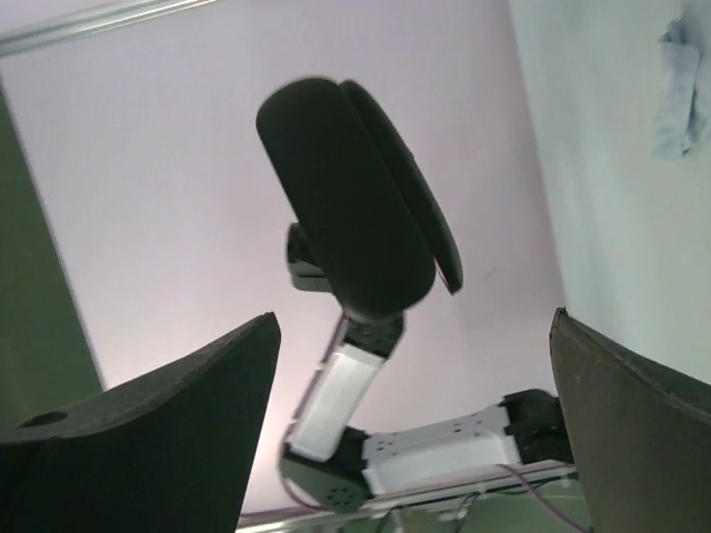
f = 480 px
Prompt: How big is the sideways gap from the hand to the light-blue cloth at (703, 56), and which way (cm)?
Response: Right: 16.5 cm

Prompt: Guess how far the light-blue cloth is from the lens. Use cm.
Response: 27.0 cm

